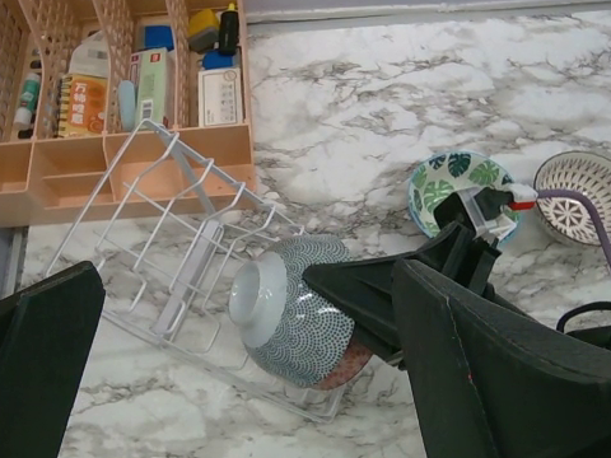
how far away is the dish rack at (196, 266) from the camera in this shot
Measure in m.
Roughly 0.568 m
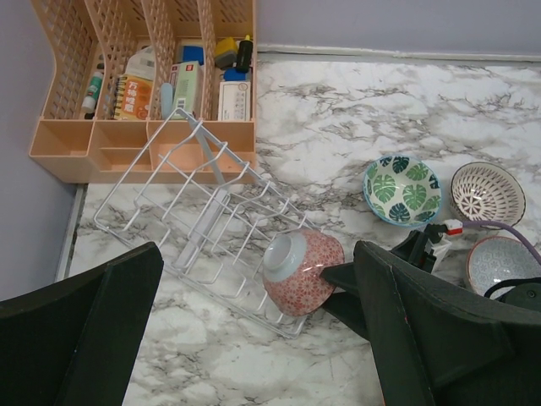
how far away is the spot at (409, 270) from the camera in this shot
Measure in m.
Roughly 0.105 m
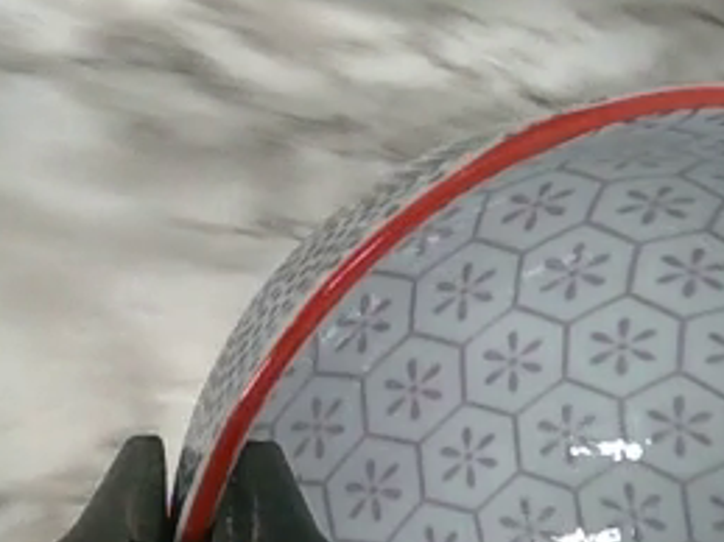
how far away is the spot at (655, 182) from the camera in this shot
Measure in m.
Roughly 0.169 m
